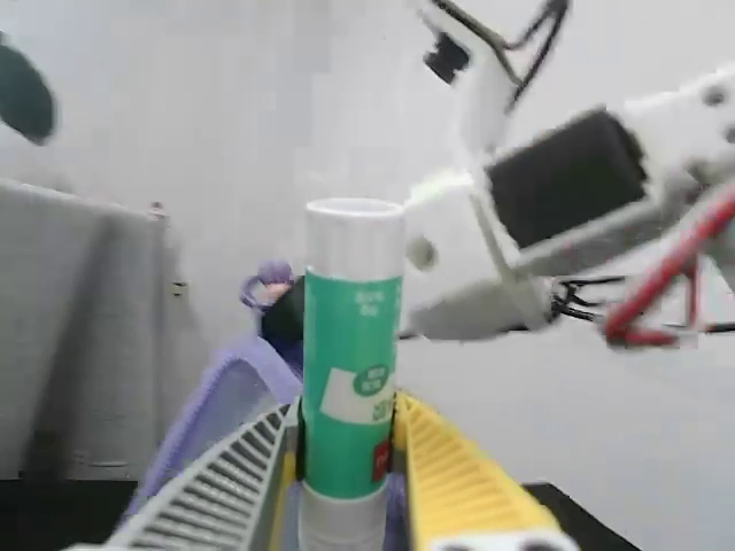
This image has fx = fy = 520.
Input: Please tell me the depth of the spot at <85, 418> as seen from the camera. Answer in a sentence.
Output: The estimated depth of the spot at <85, 418> from the camera is 66.3 cm.
Input: Give the depth of the spot at <651, 502> relative to the camera. Answer in a sentence.
Output: From where the picture was taken, the spot at <651, 502> is about 68.4 cm away.
Input: Work out how far the spot at <695, 427> is from the spot at <85, 418>. Answer in a sentence.
Output: The Euclidean distance from the spot at <695, 427> to the spot at <85, 418> measures 77.0 cm.
Input: I'd like to know which is nearer the camera: the spot at <462, 419> or the spot at <674, 442>. Answer in a sentence.
Output: Of the spot at <462, 419> and the spot at <674, 442>, the shallower in depth is the spot at <674, 442>.
